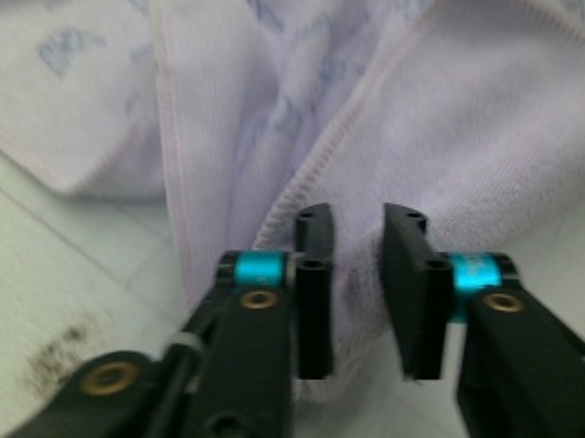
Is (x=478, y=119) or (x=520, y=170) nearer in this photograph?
(x=520, y=170)

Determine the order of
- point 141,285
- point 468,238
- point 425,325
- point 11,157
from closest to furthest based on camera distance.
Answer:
point 425,325, point 468,238, point 141,285, point 11,157

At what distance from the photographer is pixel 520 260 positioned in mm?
140

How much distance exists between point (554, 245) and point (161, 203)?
0.491ft

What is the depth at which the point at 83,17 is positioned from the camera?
204 mm

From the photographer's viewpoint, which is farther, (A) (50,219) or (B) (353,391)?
(A) (50,219)

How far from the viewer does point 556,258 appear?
0.140m

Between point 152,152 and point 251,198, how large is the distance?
2.05 inches

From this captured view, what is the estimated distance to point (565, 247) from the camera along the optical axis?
14.2 cm

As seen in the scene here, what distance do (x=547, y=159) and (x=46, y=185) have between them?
0.180m

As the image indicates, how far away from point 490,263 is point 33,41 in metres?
0.223

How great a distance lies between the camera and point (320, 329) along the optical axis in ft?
0.255

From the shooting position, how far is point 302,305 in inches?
3.04

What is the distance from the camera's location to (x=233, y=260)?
8.5cm

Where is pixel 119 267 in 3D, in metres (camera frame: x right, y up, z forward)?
(-0.060, -0.017, 0.143)

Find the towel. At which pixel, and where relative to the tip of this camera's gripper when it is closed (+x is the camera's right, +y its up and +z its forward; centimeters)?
(498, 108), offset (5.9, 4.8, 2.9)

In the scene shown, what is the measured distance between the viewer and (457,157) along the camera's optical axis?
134 millimetres

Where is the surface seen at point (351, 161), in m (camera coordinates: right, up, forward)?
(0.020, 0.019, 0.131)
